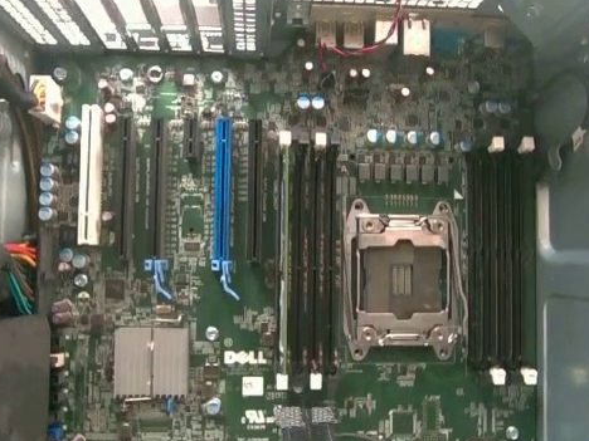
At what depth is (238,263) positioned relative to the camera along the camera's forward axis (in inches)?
12.43

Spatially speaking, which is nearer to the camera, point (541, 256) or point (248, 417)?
point (248, 417)

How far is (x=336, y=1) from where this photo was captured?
11.74 inches

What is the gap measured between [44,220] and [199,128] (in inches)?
4.40

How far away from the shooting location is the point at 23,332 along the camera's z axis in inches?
9.73

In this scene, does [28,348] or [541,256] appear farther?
[541,256]

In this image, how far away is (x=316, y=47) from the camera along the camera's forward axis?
32.1cm

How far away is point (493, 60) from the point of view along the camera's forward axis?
34.3 cm

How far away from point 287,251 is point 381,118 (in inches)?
4.29

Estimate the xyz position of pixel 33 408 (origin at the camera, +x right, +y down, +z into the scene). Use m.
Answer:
(-0.140, 0.101, 0.256)

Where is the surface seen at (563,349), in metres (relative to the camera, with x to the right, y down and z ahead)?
(0.164, 0.080, 0.303)

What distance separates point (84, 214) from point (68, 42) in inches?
4.22

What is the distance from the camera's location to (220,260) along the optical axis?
30.5cm

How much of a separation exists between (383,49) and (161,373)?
24.5 cm

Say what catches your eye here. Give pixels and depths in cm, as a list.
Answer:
- shiny square CPU socket (402,278): 32.1 cm
- finned silver heatsink (151,363): 29.8 cm

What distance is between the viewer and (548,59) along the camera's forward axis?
0.324m

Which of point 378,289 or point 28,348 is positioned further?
point 378,289

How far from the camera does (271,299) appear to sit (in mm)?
316
